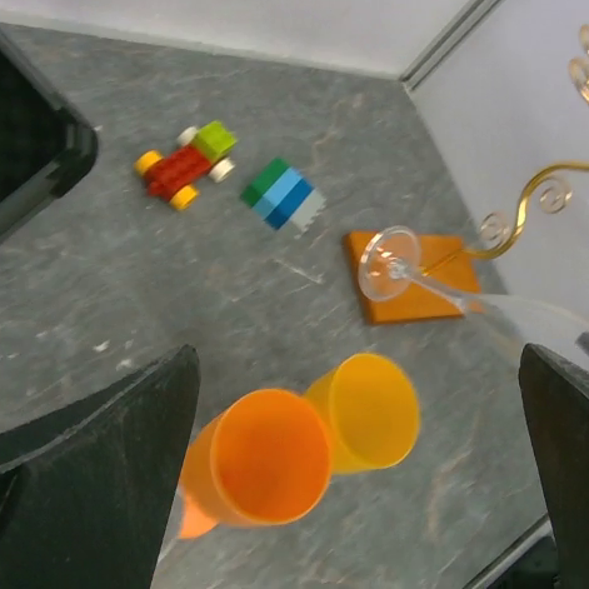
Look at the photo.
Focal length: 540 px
**what depth is the orange cup at
In metres, please.**
About 0.405 m.

**How wide does the hand have to open to take the green-and-blue block? In metres, please.**
About 0.072 m.

**If I'm looking through this camera, how far away is the toy car? In metres, please.**
About 0.556 m.

